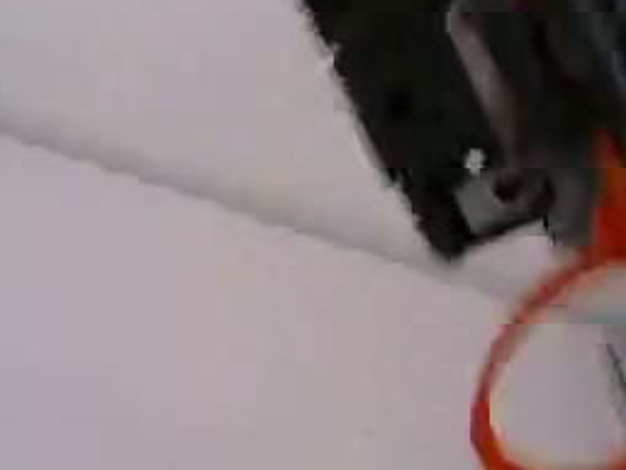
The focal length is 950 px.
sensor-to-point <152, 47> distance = 0.90m
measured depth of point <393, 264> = 0.94m
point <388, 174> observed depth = 0.18m
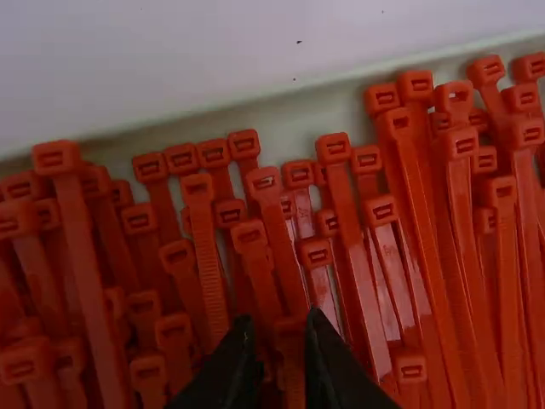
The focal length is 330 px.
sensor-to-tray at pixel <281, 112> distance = 0.10m
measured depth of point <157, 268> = 0.09m
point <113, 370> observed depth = 0.09m
